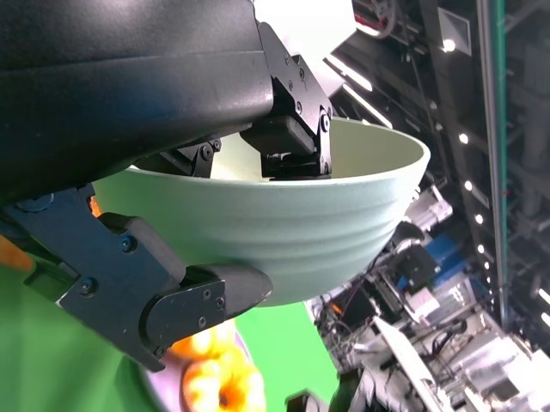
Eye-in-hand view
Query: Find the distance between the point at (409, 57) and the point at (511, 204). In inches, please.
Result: 104.2
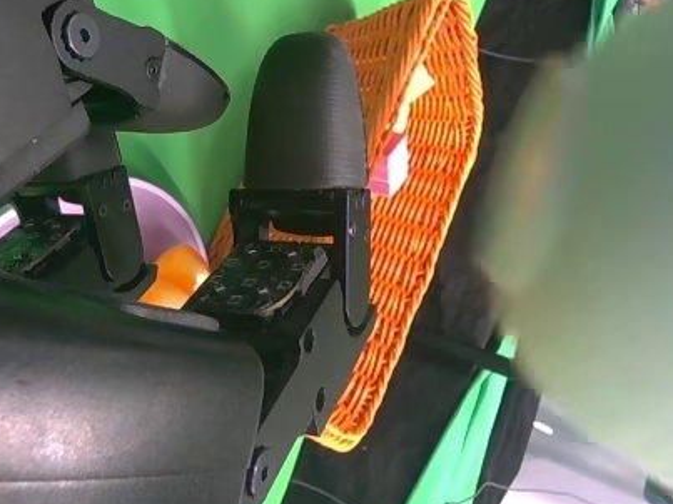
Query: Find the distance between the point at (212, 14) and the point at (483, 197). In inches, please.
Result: 26.8
